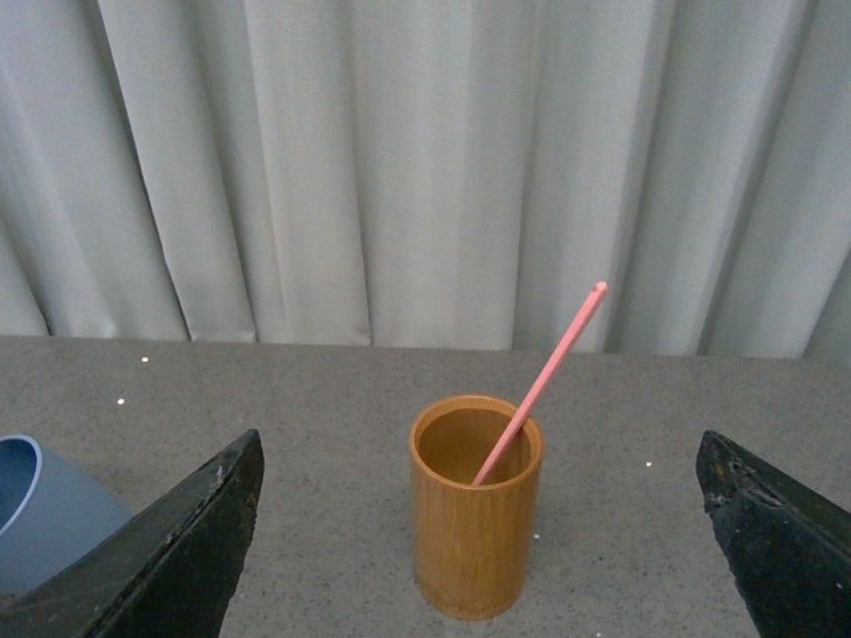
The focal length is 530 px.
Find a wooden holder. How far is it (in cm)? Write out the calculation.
Position in the image: (471, 531)
Edge pixels: (414, 507), (533, 507)
Size in pixels = 533 − 414 = 119 px
Actual size ≈ 7.0 cm
Distance from the camera = focal length × actual size / size in pixels = 530 × 7.0 / 119 = 31.2 cm
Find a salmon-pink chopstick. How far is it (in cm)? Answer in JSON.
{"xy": [601, 289], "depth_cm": 29.7}
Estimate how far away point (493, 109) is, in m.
0.488
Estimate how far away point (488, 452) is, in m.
0.356
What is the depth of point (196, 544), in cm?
7.6
